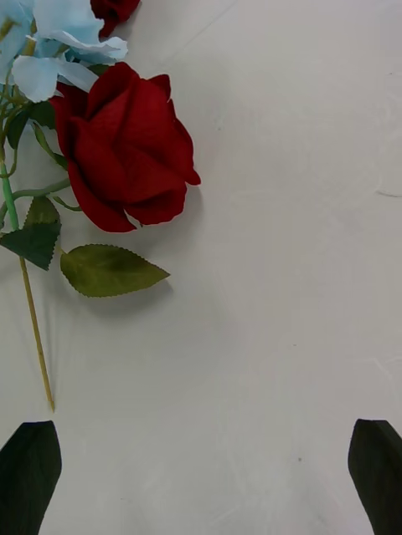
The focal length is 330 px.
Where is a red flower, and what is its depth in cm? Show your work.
Position in the image: (126, 154)
Edges: (104, 72), (149, 224)
Size in the image = √((149 − 104)² + (224 − 72)²) = 159 px
Real size ≈ 8.6 cm
Distance = focal length × real size / size in the image = 330 × 8.6 / 159 = 17.8 cm
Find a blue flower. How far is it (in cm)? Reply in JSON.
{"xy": [49, 51], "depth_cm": 16.7}
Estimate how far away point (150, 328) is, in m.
0.219
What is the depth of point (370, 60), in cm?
19.4
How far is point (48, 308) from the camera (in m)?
0.245
